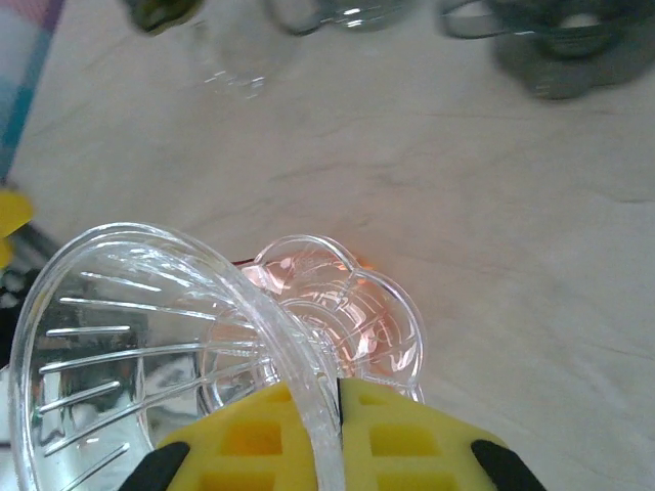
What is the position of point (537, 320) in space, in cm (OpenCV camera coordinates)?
(12.7, 4.4, 23.7)

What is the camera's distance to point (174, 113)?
402mm

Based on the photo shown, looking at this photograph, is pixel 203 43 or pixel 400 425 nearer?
pixel 400 425

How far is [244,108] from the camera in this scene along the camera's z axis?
35.9 centimetres

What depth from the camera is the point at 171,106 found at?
1.329 feet

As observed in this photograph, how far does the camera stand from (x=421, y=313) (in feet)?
0.882

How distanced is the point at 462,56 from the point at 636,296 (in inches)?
7.18

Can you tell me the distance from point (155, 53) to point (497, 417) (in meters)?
0.459

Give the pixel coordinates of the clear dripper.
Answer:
(123, 338)

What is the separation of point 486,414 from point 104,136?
46.5 cm

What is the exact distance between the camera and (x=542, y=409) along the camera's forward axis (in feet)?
0.757

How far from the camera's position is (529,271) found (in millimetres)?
241

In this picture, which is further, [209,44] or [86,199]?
[86,199]

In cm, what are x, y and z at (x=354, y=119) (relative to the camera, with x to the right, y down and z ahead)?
(2.4, -9.7, 30.6)

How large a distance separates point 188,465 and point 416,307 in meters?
0.226

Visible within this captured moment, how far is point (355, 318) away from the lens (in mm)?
242

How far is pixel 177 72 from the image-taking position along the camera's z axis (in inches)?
15.99
